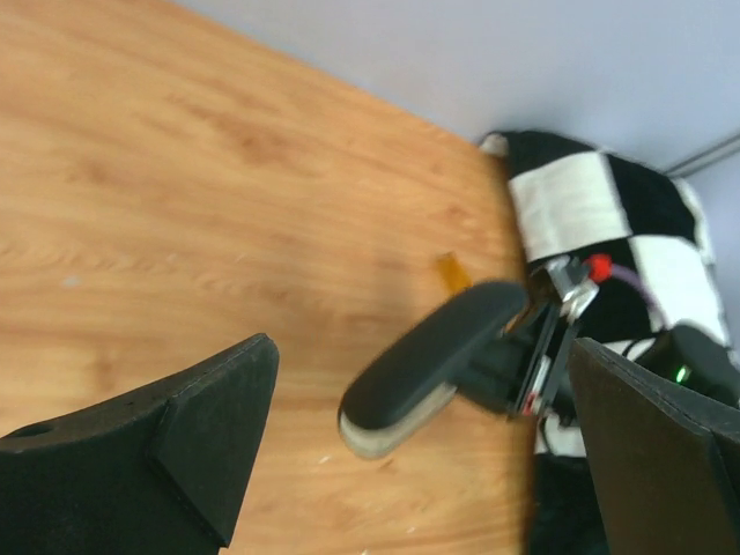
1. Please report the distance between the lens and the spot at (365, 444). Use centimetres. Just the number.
33.1
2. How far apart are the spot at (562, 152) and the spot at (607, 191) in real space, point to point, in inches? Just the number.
3.8
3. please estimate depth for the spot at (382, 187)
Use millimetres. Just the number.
668
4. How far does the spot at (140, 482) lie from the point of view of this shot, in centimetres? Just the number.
8.3
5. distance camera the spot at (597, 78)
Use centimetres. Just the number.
68.8
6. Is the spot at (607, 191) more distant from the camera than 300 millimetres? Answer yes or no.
yes
